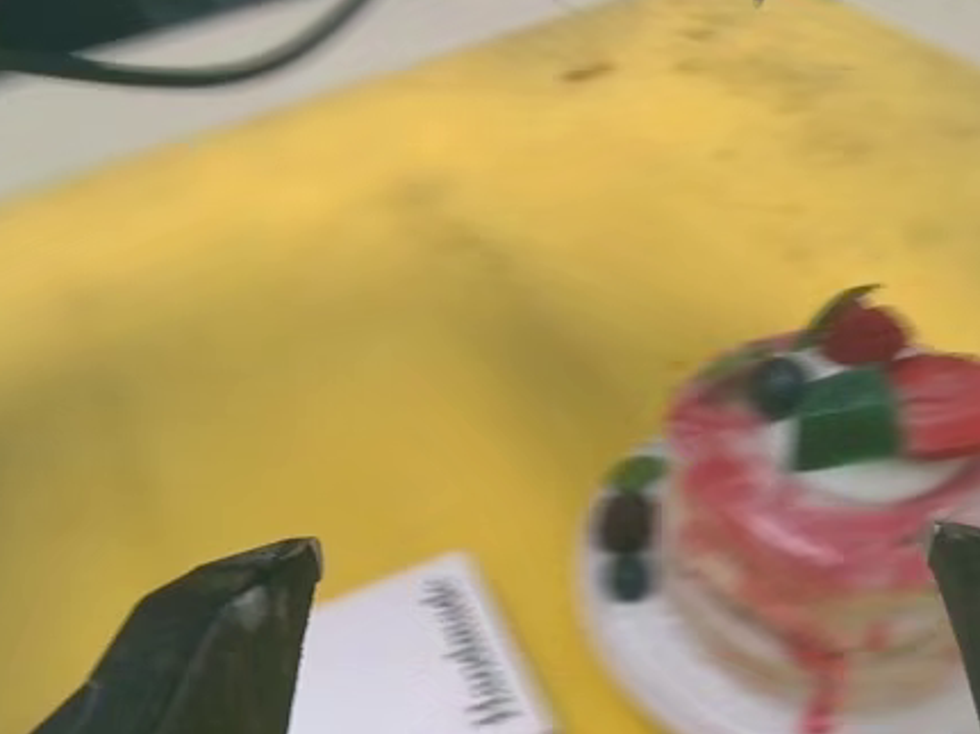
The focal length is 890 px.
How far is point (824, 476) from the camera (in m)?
0.182
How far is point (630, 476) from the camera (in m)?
0.261
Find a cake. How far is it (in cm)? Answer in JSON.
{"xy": [833, 437], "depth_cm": 18.2}
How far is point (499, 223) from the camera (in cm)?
38.6
